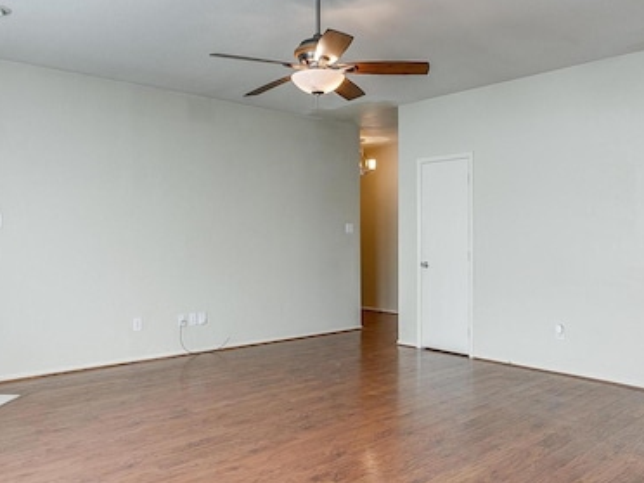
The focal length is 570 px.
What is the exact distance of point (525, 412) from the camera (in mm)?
3884

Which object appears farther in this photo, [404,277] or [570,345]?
[404,277]

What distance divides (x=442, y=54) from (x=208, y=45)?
6.04 feet

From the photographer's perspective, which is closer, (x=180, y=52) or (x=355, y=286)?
(x=180, y=52)

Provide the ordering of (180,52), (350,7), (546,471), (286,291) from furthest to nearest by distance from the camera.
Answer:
(286,291)
(180,52)
(350,7)
(546,471)

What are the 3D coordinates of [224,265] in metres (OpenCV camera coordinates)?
(-1.06, 0.27, 6.16)

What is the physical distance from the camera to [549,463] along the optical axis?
3005mm

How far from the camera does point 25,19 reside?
3.92 metres

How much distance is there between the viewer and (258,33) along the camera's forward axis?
162 inches

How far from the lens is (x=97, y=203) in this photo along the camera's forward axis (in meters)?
5.27

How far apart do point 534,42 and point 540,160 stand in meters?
1.20

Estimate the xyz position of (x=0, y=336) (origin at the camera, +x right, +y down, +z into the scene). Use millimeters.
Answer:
(-2686, 799, 4730)

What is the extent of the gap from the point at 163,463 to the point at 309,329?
3.99 m

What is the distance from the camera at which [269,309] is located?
6570mm

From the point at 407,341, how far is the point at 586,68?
3.23 m

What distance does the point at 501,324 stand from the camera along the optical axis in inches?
214

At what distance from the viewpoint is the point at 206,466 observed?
298 centimetres

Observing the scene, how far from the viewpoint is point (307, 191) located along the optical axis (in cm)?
699

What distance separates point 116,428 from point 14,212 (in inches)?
90.4

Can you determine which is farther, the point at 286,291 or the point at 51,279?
the point at 286,291

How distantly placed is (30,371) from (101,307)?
80 cm

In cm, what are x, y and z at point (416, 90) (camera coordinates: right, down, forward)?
(94, -149, 570)

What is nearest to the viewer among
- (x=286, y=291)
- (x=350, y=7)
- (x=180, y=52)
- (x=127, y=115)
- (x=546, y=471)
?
(x=546, y=471)
